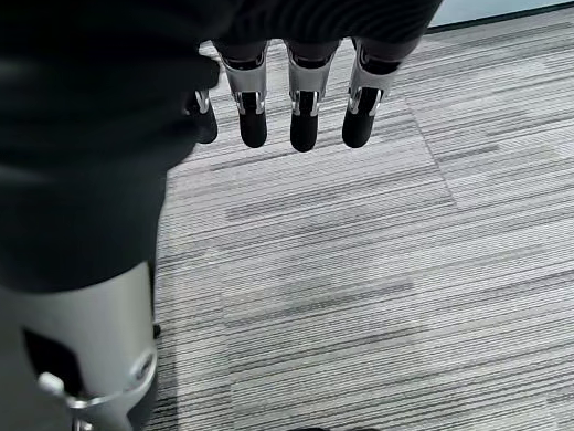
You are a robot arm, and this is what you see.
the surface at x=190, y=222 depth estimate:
680 millimetres.
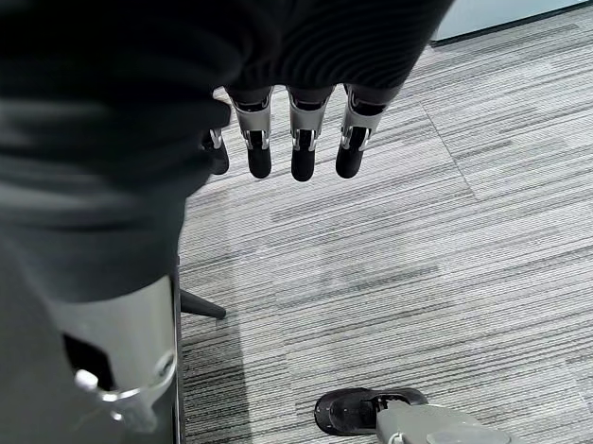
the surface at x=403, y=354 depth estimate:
534 millimetres.
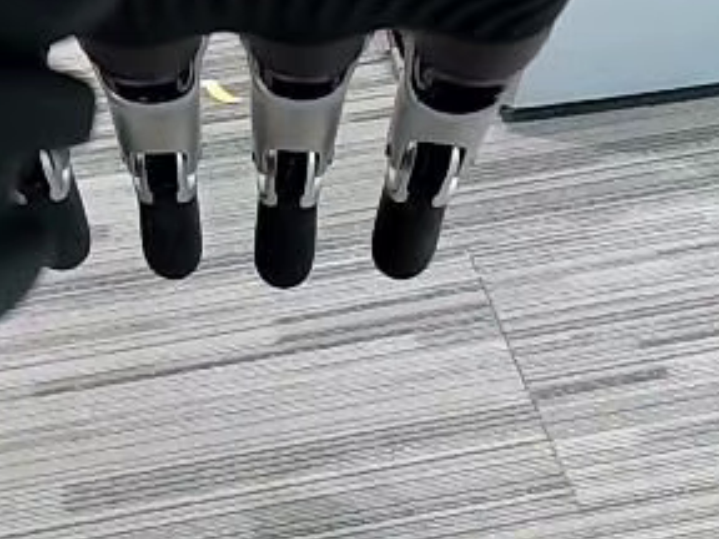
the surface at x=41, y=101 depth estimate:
75 millimetres.
